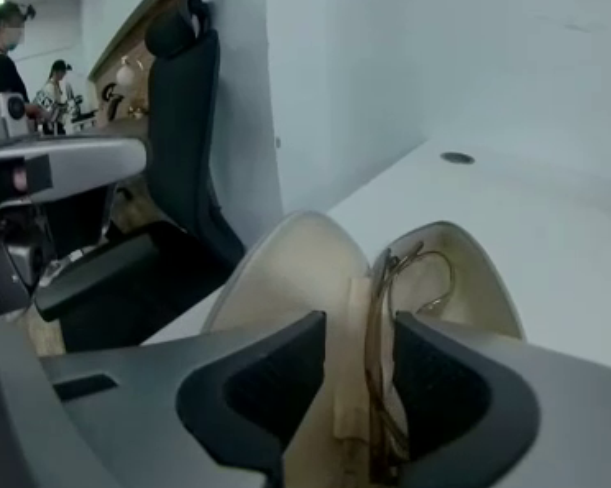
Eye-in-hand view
Looking at this photo, what's the depth of the spot at x=445, y=176 in inches? Reply in plain English. Roughly 13.3 inches.
Which is the closer of the two, the spot at x=478, y=178 or the spot at x=165, y=193? Reply in plain English. The closer one is the spot at x=478, y=178.
hey which is further back, the spot at x=163, y=73 or the spot at x=534, y=138
Reply in plain English. The spot at x=163, y=73 is farther.
